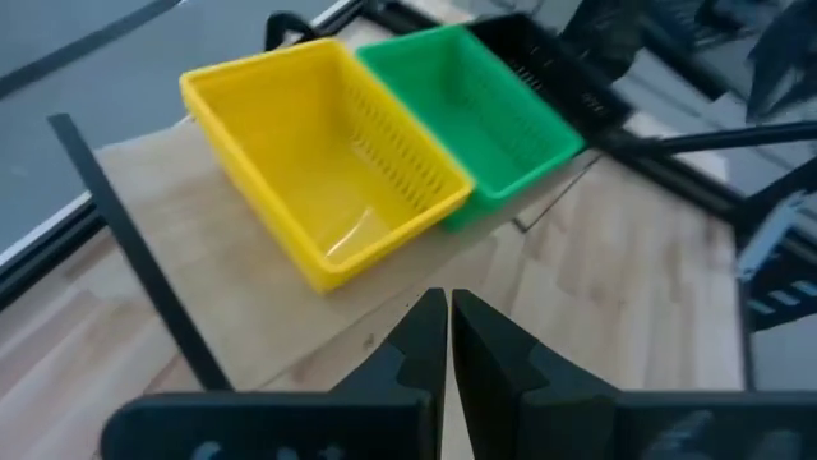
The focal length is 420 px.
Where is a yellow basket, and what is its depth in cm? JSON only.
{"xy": [347, 178], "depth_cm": 31.7}
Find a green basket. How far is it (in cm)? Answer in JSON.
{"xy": [501, 129], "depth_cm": 35.2}
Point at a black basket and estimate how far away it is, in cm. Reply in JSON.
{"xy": [566, 82], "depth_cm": 40.3}
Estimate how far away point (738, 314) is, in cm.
58.8
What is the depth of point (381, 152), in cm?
29.8
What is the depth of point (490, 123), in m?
0.358
